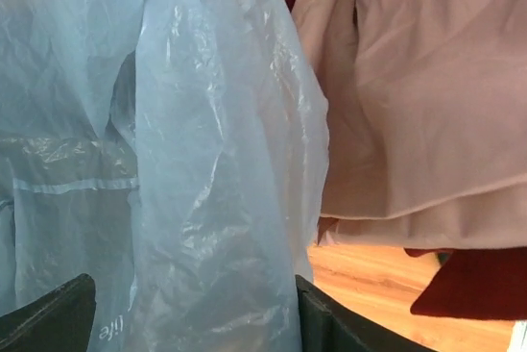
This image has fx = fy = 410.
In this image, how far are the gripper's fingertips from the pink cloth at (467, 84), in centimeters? 14.9 centimeters
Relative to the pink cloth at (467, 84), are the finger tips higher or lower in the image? lower
